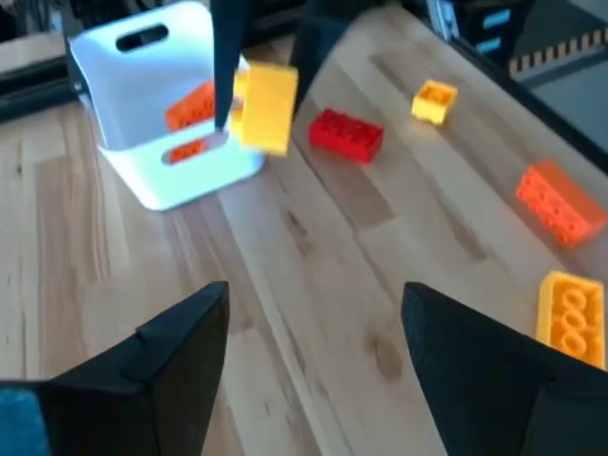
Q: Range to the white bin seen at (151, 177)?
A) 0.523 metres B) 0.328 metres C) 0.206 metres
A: B)
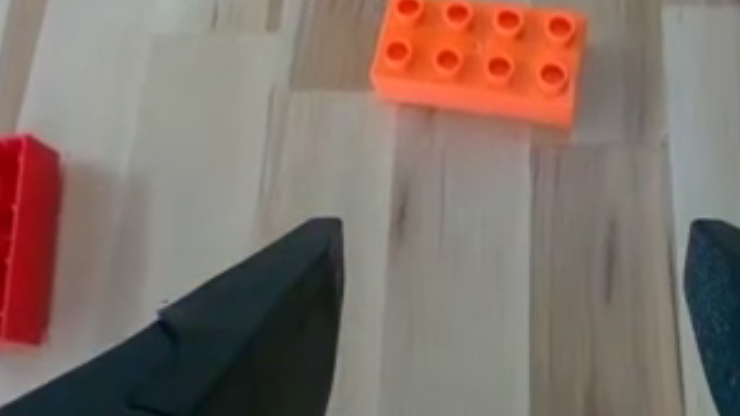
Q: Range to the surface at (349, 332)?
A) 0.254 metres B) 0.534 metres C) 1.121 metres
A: A)
